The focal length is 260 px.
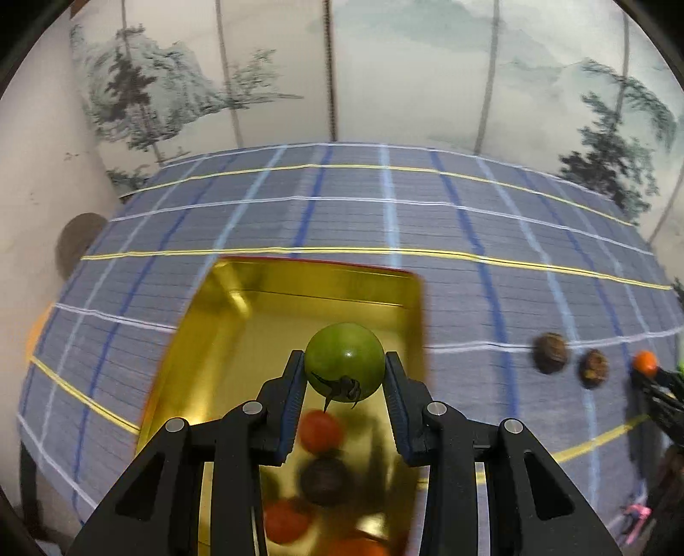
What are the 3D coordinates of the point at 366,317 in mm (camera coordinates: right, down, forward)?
(20, 24, 224)

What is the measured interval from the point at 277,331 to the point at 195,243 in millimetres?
187

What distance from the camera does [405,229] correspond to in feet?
0.99

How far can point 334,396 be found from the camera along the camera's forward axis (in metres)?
0.10

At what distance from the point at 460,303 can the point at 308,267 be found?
145 mm

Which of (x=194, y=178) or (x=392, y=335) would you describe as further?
(x=194, y=178)

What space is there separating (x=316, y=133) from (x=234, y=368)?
2.744 feet

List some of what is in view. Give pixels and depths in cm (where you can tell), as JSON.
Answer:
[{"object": "mandarin", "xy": [646, 362]}, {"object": "white wall", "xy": [39, 193]}, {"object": "gold tin", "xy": [240, 342], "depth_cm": 21.2}, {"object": "green tomato", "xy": [344, 362], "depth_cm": 10.1}, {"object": "dark brown fruit", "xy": [325, 481], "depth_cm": 12.6}]

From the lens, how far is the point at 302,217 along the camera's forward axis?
32.2 centimetres

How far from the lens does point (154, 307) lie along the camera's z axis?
23.9cm

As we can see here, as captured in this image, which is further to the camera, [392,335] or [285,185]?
[285,185]

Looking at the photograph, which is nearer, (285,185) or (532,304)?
(532,304)

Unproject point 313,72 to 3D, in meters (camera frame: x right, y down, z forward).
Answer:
(-0.090, -0.676, 0.610)

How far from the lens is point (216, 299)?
0.700ft

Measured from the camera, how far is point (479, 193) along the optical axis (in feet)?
1.19

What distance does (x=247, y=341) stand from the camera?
0.698 feet

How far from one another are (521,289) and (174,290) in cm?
38.7

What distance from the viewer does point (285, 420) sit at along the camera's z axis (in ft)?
0.24
